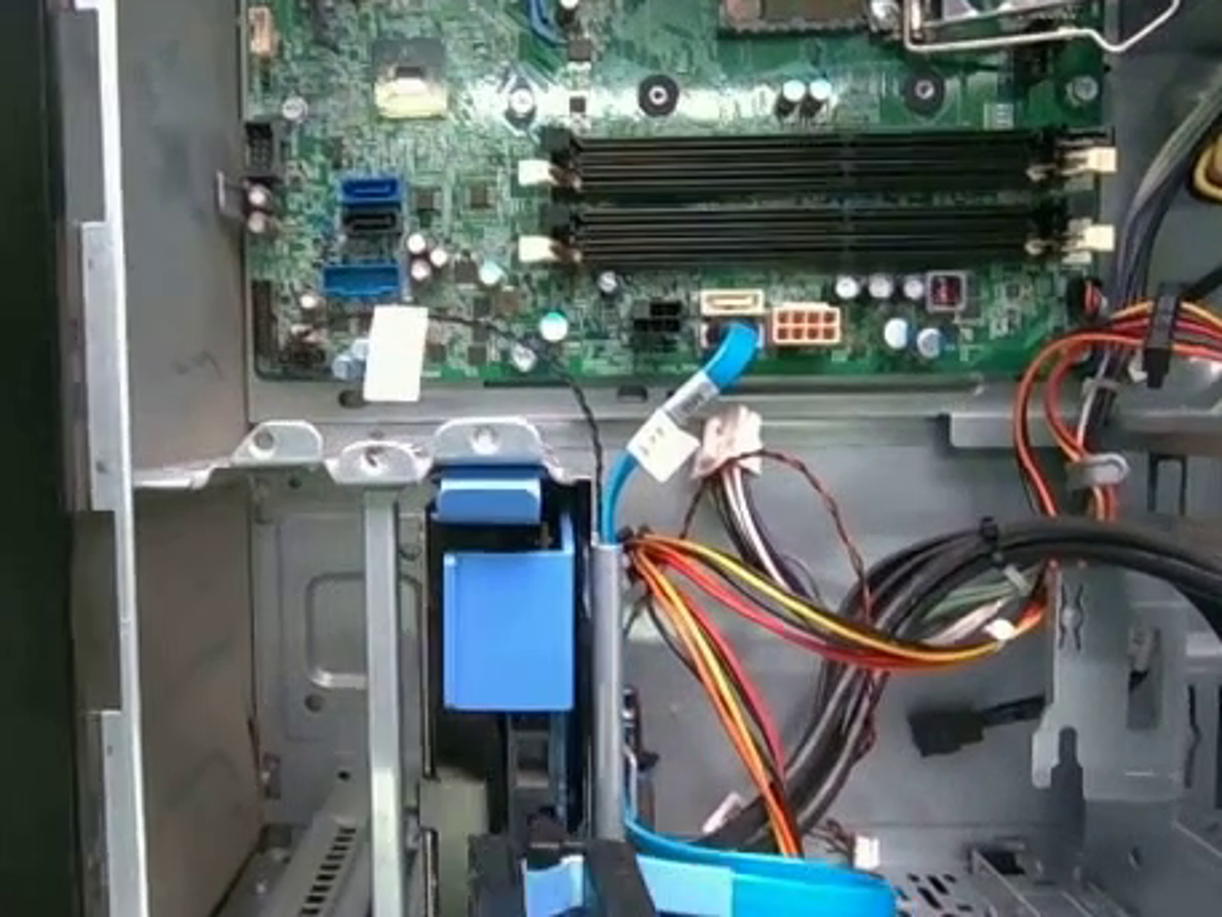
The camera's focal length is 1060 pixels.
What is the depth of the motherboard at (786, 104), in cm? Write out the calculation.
Real span: about 24.4 cm
Edge pixels: (247, 104), (1105, 104)
Span in pixels = 1105 - 247 = 858 px
Depth = focal length * real span / span in pixels = 1060 * 24.4 / 858 = 30.1 cm
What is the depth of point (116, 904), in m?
0.169
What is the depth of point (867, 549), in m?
0.318
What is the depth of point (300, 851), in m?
0.299
